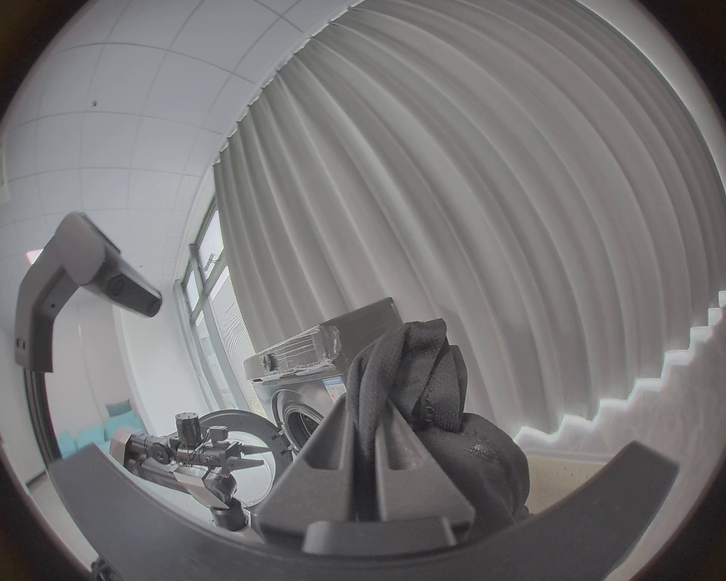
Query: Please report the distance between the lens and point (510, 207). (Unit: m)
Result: 0.54 meters
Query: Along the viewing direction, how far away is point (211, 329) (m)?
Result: 2.47 meters
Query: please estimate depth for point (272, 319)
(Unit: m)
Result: 1.24 meters
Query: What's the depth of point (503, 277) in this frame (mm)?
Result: 581 millimeters
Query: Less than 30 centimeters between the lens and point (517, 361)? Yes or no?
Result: No
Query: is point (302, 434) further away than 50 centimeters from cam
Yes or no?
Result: Yes
